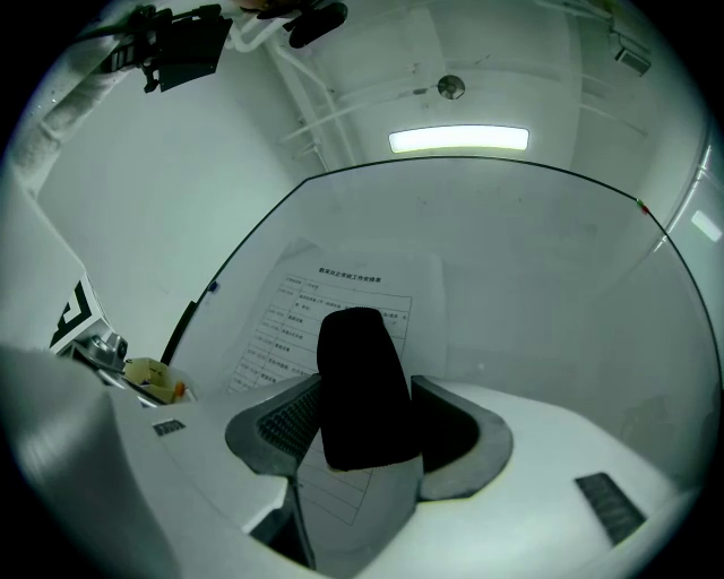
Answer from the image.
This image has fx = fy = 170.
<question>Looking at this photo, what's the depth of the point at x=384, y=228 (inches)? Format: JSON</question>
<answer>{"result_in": 10.0}</answer>
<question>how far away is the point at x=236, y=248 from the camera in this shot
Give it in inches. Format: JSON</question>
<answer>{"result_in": 16.0}</answer>
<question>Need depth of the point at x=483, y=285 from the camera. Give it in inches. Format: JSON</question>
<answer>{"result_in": 6.1}</answer>
